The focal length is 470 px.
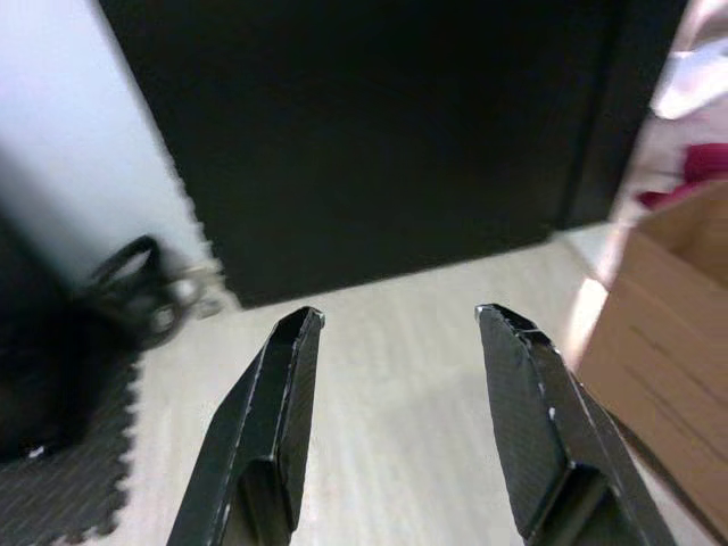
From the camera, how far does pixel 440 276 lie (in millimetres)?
1044

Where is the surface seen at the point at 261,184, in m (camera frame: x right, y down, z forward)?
(-0.192, -0.156, 0.830)

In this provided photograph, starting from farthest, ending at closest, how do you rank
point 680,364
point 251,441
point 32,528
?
point 32,528
point 680,364
point 251,441

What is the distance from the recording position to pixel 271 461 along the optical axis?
0.067 metres

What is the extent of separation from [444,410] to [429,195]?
0.404 m

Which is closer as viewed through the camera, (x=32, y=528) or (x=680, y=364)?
(x=680, y=364)

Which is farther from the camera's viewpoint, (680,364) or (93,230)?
(93,230)

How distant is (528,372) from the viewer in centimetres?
8.2

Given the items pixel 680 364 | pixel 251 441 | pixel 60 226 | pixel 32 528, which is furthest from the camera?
pixel 60 226

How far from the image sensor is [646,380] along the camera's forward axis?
2.329 ft

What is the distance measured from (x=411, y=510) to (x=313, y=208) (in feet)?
1.783

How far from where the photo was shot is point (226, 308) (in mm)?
1030

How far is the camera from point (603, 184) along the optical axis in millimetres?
968

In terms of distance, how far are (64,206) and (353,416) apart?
0.672 m

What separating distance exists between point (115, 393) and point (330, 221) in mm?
532

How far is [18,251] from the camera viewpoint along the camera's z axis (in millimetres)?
790

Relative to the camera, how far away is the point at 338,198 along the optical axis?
2.855 ft

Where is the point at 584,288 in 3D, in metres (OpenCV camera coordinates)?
(0.464, 0.036, 0.993)

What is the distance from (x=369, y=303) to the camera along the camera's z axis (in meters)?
1.013

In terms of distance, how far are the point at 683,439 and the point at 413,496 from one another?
1.349ft

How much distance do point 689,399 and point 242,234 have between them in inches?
30.20

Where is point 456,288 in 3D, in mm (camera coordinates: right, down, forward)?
(195, 37, 1022)

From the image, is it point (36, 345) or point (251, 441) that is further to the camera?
point (36, 345)
